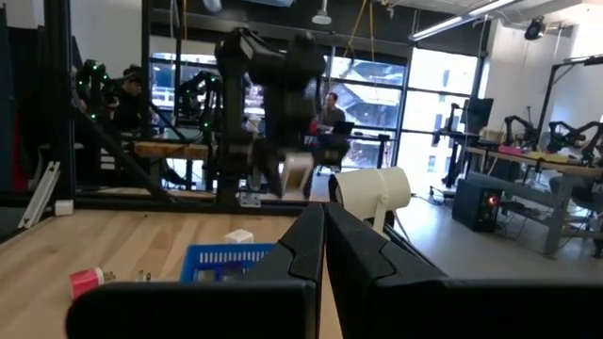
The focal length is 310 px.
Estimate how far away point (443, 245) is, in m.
2.680
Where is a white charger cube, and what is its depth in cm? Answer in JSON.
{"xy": [237, 235], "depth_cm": 56.9}
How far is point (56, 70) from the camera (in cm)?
63.2
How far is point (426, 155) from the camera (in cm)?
460.1
